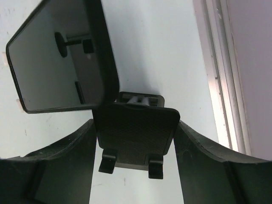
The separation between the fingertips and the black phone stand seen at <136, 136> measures 0.5 inches.
